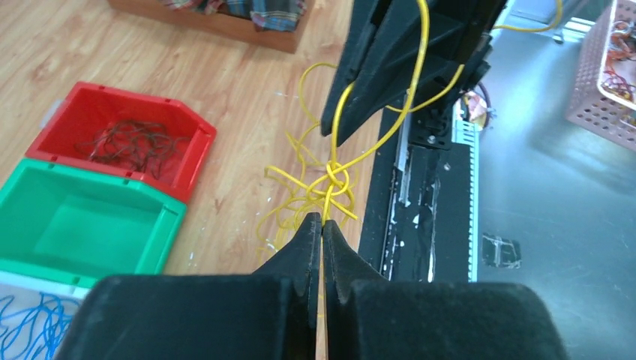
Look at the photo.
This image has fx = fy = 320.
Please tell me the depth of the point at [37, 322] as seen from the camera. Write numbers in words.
Fourteen inches.
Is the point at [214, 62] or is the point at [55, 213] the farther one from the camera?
The point at [214, 62].
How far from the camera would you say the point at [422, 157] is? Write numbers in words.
Twenty inches.
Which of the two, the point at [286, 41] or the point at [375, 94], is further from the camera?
The point at [286, 41].
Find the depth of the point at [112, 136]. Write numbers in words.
Eighteen inches.
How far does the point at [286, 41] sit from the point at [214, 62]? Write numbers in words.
Five inches.
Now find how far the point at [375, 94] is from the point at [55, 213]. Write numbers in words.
Eighteen inches.
